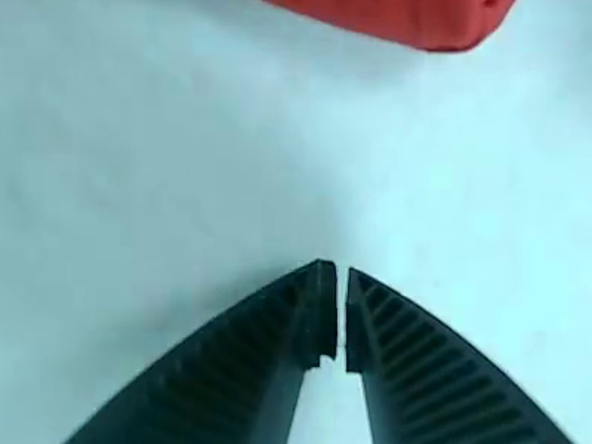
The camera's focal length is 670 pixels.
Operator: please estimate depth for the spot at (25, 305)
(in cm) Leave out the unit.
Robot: 12.9
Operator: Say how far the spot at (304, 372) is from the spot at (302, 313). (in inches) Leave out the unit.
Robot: 0.5
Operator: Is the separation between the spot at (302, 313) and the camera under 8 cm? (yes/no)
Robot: no
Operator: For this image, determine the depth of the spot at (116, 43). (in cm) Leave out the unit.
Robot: 12.3
